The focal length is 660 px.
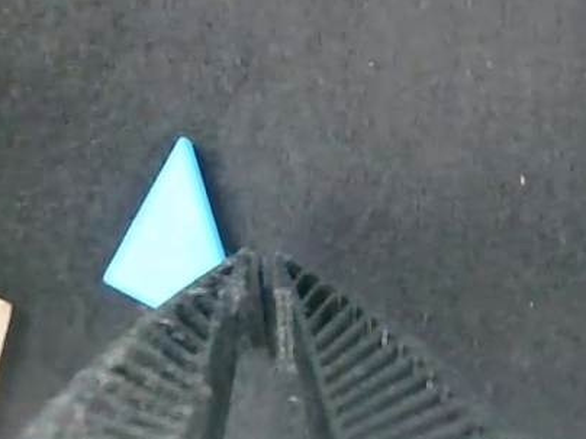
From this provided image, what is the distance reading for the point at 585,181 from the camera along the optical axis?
15.2 cm

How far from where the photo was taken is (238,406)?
5.81 inches

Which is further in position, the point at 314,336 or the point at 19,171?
the point at 19,171

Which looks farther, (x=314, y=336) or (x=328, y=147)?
(x=328, y=147)

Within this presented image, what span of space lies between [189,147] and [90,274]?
0.118 feet

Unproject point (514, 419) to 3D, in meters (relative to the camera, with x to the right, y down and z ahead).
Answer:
(0.051, 0.046, 0.154)

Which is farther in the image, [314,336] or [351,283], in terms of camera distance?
[351,283]

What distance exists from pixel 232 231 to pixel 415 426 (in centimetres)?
7.3

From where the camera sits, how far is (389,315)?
15.1cm

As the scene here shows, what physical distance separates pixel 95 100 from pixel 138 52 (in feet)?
0.047

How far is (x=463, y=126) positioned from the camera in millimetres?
151

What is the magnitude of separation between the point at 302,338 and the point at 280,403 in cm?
4.7

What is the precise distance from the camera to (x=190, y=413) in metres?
0.090

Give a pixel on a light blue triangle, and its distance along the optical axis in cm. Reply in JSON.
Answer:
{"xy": [167, 231], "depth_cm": 14.2}

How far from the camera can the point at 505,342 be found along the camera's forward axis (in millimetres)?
153

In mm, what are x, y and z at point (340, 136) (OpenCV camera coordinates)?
(11, -19, 149)

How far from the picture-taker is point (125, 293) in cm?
14.8

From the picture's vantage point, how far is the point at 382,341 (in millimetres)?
102
